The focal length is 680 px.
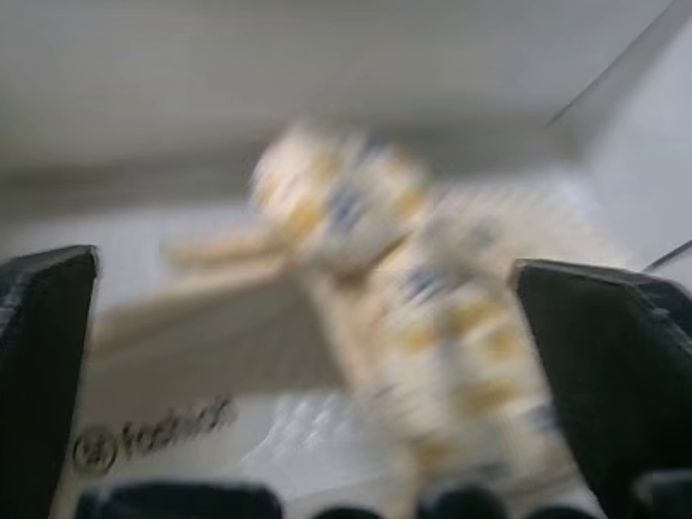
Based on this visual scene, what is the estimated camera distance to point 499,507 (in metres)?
0.064

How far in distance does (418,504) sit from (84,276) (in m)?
0.056

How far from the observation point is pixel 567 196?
278 millimetres

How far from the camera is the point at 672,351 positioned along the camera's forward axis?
0.241 feet

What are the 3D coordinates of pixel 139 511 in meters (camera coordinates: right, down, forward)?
(-0.017, 0.021, 0.055)

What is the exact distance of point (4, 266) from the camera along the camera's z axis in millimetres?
80

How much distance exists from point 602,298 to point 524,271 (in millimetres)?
22

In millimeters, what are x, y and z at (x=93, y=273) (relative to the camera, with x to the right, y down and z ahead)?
(-39, 2, 100)

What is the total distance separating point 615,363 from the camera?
82 mm

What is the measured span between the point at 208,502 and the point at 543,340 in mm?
60

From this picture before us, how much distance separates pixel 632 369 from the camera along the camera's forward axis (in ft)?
0.257

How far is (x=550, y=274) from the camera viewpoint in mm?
99

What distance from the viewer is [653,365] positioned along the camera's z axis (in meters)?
0.075

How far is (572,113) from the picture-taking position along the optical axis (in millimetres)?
287

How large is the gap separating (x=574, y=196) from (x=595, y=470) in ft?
0.690

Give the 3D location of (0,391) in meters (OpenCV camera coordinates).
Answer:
(-0.033, 0.013, 0.061)
